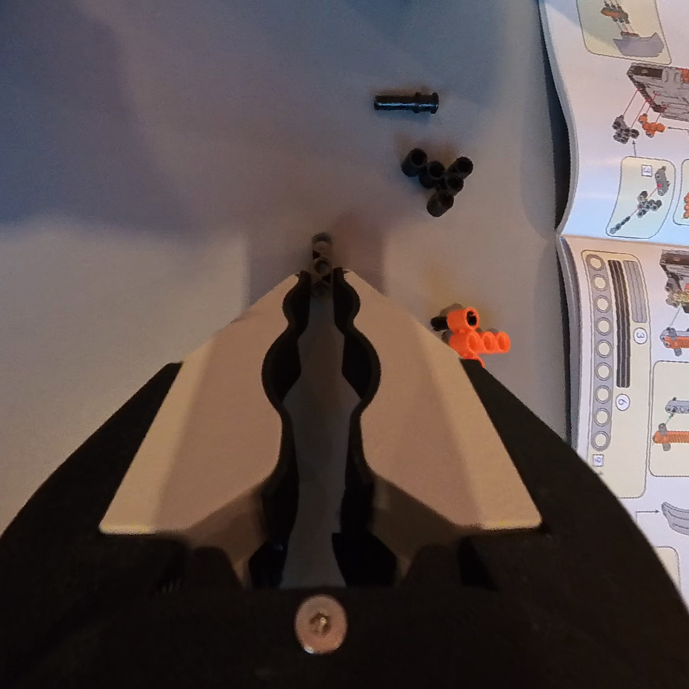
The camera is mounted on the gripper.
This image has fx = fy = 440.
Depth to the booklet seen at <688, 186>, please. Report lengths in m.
0.174 metres
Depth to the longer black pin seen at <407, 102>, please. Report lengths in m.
0.163 metres
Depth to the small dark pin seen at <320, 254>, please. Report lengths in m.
0.152 metres
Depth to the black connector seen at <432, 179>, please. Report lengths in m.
0.160 metres
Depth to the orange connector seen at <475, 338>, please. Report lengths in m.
0.151 metres
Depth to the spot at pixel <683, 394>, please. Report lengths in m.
0.173 metres
